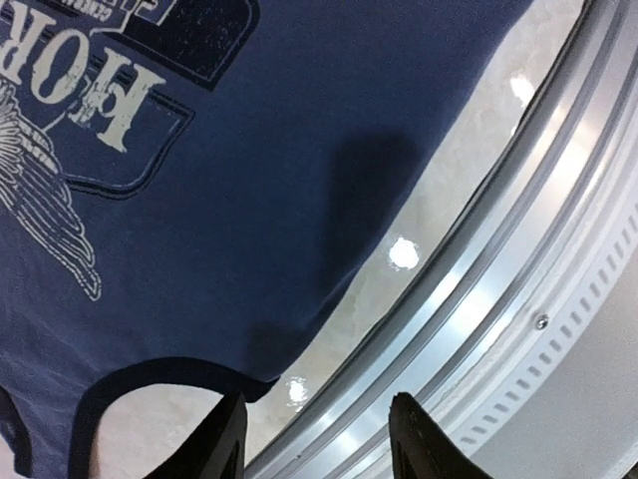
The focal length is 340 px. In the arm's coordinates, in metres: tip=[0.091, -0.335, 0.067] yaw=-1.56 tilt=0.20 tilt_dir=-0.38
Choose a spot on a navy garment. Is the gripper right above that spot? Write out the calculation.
Navy garment: pixel (211, 159)
Spot straight below the gripper: (307, 318)
Gap right in the picture: about -0.039 m
Gap up in the picture: about 0.071 m
Picture right, in the arm's axes = (cos(yaw), sin(yaw)) = (cos(-1.56), sin(-1.56)) = (0.011, -1.000)
Picture up, in the arm's axes = (-sin(yaw), cos(yaw)) = (1.000, 0.011)
Move = gap right * picture right + gap up * picture up = -0.039 * (0.011, -1.000) + 0.071 * (1.000, 0.011) = (0.071, 0.040) m
Target = tip + move = (0.091, -0.335) + (0.071, 0.040) = (0.162, -0.295) m
Distance to move = sqrt(0.071^2 + 0.040^2) = 0.081 m
Lined up (within 0.02 m)? 0.081 >= 0.02, so no
